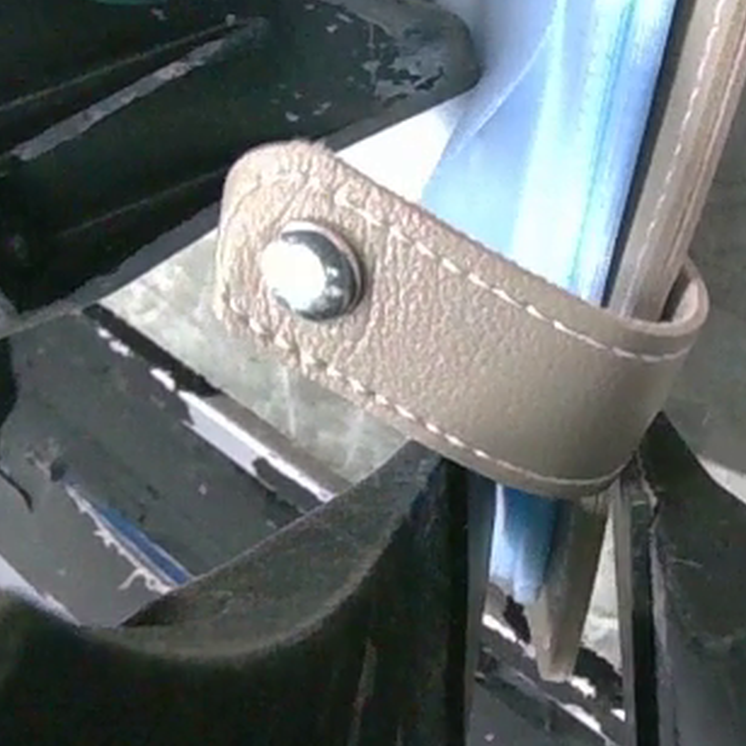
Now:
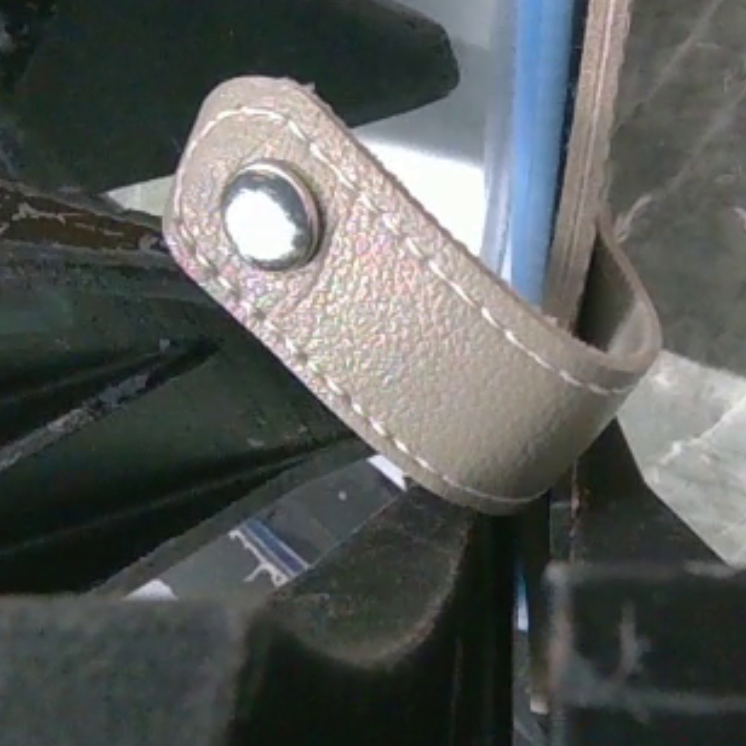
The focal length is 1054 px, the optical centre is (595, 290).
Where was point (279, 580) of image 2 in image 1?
[162, 585]
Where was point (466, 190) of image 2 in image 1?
hidden
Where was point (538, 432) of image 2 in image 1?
moved
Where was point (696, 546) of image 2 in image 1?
on the gripper
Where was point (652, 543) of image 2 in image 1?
on the gripper
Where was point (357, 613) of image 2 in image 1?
on the gripper
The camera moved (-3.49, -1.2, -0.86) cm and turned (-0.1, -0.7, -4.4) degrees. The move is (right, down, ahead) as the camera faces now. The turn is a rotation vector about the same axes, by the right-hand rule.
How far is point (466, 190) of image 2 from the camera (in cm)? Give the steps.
In image 1: hidden, so can't triangulate
Depth by eye ≈ 19.8 cm
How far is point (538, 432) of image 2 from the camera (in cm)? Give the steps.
In image 1: it moved, so can't triangulate
Depth by eye ≈ 9.1 cm
